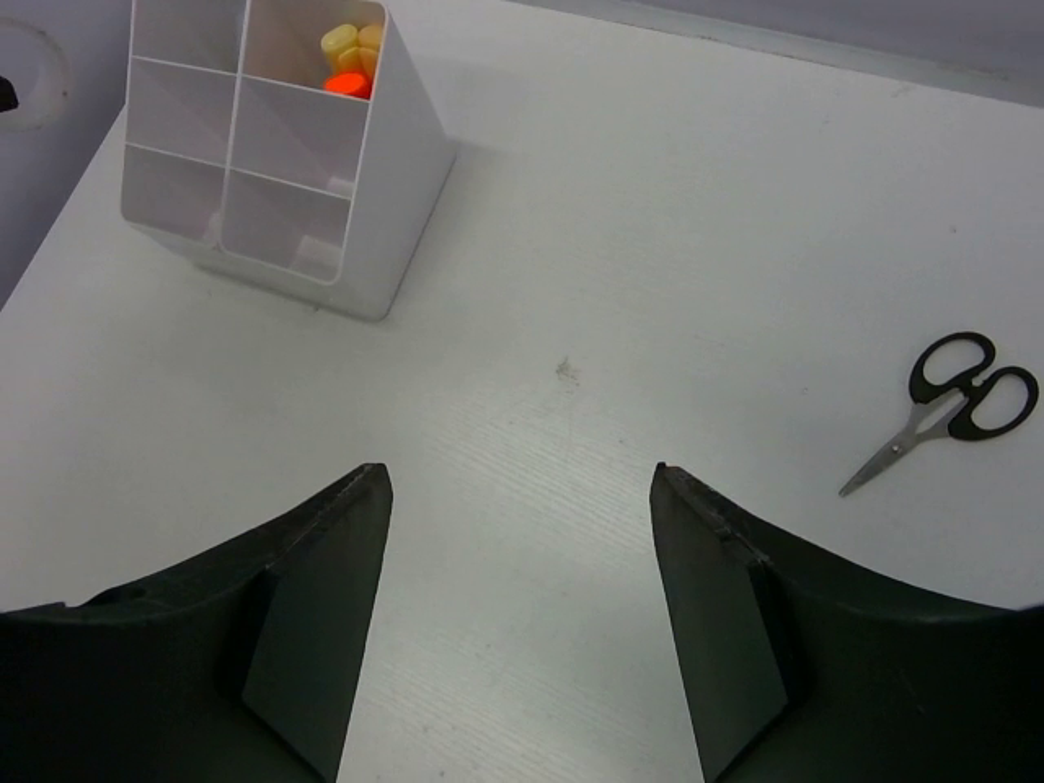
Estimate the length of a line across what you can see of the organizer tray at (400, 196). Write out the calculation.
Actual size ≈ 22.1 cm
Edges: (127, 146), (451, 165)
Size in the image = √((451 - 127)² + (165 - 146)²) = 325 px
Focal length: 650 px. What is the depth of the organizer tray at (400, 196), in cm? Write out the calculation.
Distance from the camera = focal length × actual size / size in the image = 650 × 22.1 / 325 = 44.2 cm
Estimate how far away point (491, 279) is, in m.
0.439
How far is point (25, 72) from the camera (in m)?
0.331
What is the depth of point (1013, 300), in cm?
35.6
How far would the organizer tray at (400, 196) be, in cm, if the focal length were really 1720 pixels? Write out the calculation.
Distance from the camera = focal length × actual size / size in the image = 1720 × 22.1 / 325 = 117.0 cm
